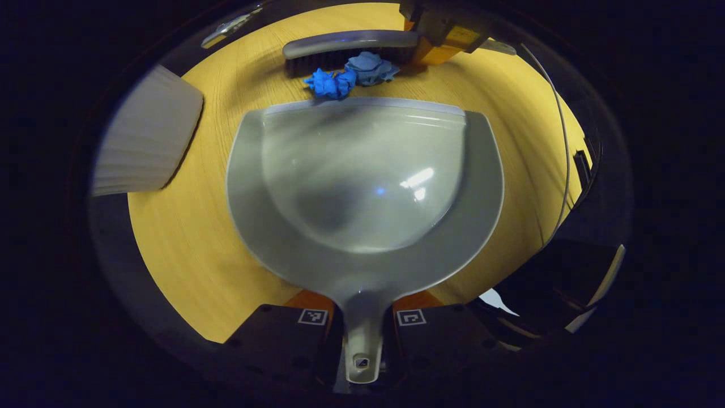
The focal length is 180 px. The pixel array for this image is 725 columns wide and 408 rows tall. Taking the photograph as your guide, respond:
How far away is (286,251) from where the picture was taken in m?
0.117

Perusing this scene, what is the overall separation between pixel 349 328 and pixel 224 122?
0.244 m

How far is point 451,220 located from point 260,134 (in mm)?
176

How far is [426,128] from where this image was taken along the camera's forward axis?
0.127 m

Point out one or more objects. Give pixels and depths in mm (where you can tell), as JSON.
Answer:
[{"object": "yellow tabletop", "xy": [186, 243]}, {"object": "dustpan", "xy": [362, 186], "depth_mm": 135}]

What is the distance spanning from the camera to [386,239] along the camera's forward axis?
137 millimetres

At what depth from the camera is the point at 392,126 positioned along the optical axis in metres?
0.127

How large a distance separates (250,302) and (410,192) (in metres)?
0.227

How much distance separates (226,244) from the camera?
5.92 inches

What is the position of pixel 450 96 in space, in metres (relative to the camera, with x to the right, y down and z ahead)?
(0.088, -0.124, 0.132)

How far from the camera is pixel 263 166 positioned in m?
0.128

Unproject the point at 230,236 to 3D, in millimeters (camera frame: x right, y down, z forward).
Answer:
(-135, 35, 149)

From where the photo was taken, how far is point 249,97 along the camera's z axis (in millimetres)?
132

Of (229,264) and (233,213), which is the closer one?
(233,213)

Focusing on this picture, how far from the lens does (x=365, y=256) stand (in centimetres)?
13.3

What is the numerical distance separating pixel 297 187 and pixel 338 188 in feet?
0.108
